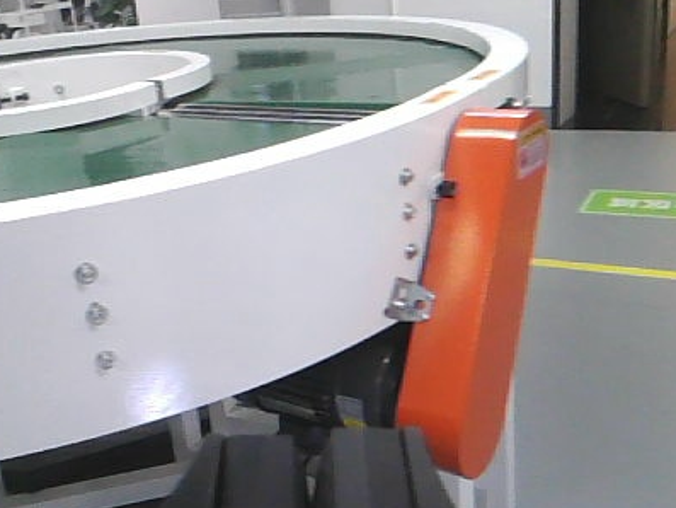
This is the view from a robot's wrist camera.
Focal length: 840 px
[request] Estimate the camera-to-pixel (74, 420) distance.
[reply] 0.77 meters
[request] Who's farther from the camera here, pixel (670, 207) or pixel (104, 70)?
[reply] pixel (670, 207)
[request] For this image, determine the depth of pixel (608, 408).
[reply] 1.84 meters
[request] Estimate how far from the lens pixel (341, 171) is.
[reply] 0.87 meters
